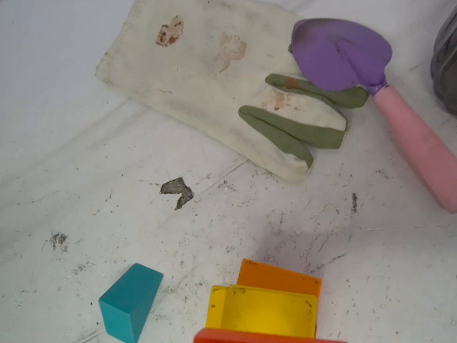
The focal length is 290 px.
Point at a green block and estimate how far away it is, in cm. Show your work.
Position in the image: (126, 303)
Endpoints: (105, 292), (149, 310)
Size in the image = √((149 − 105)² + (310 − 292)²) = 48 px
Real size ≈ 3.5 cm
Depth = focal length × real size / size in the image = 290 × 3.5 / 48 = 21.1 cm
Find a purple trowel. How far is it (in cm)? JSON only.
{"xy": [341, 53], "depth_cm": 23.4}
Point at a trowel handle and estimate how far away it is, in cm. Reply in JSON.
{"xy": [451, 183], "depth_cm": 20.4}
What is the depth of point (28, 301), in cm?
26.3
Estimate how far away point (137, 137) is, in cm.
28.2
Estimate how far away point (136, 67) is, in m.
0.290
